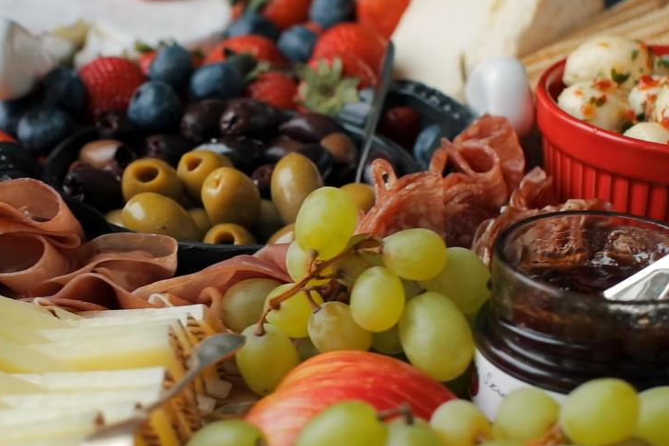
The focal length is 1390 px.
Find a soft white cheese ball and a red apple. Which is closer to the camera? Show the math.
Soft white cheese ball: pixel (609, 61), depth ≈ 47.9 cm
Red apple: pixel (343, 387), depth ≈ 36.0 cm
Comparison: 36.0 < 47.9
Answer: red apple
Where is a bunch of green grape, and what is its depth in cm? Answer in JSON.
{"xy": [358, 297], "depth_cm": 37.5}
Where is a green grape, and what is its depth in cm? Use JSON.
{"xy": [341, 431], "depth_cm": 32.2}
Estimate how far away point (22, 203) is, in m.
0.45
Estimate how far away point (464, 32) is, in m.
0.59
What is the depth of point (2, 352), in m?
0.38
